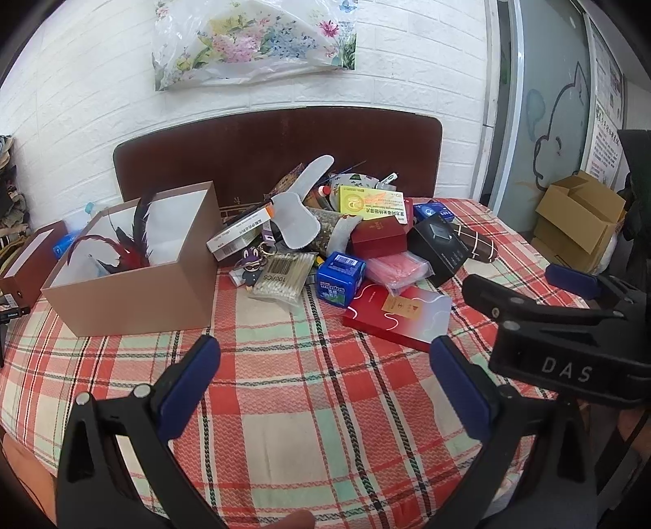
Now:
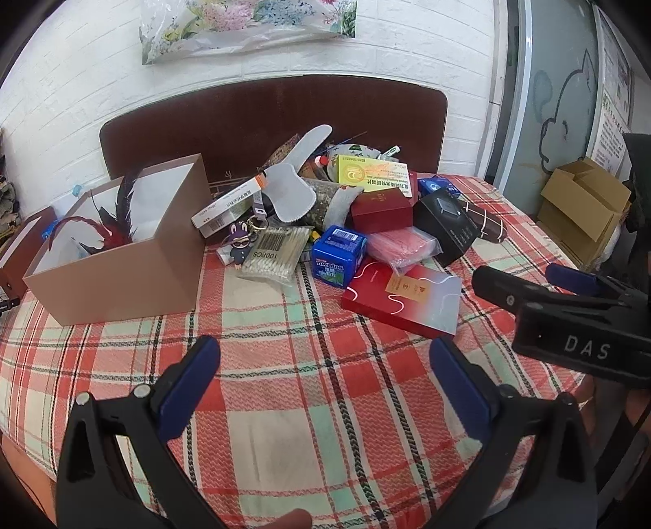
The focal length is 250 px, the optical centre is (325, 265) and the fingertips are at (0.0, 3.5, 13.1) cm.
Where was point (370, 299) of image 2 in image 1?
[368, 317]
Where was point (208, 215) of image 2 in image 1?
[222, 241]
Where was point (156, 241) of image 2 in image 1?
[179, 264]
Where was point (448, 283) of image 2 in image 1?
[439, 302]
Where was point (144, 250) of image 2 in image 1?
[166, 271]
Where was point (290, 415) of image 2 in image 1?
[298, 417]
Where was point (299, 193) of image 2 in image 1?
[305, 222]
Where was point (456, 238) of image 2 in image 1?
[447, 261]
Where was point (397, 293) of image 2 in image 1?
[392, 312]
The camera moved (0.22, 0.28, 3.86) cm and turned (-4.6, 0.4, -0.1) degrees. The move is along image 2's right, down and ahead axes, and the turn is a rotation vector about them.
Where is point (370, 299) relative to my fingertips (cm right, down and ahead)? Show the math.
Match in image 1: (368, 317)
Lens distortion: small
Without the rotation = (368, 317) rotated by (4.6, -0.4, 0.1) degrees = (366, 296)
Parallax in x = 366 - 370 = -4 px, too small to triangulate
Estimated depth ≈ 27.7 cm
Right of the camera = (x - centre x) · depth / focal length = (370 - 325) · 27.7 / 250 = 5.0 cm
Down from the camera = (y - centre y) · depth / focal length = (299 - 265) · 27.7 / 250 = 3.8 cm
Offset = (right, down, depth) - fingertips = (5.0, 3.8, 27.7) - (0.0, 3.5, 13.1) = (5.0, 0.3, 14.6) cm
Would closing now pinch that exact spot? no
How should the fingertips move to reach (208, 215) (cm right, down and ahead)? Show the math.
Match in image 1: (222, 241)
Lens distortion: too large to triangulate
Estimated depth ≈ 31.1 cm
Right of the camera ≈ -16.0 cm
Down from the camera ≈ -6.8 cm
Offset = (right, down, depth) - fingertips = (-16.0, -6.8, 31.1) - (0.0, 3.5, 13.1) = (-16.0, -10.3, 18.0) cm
Would closing now pinch that exact spot? no
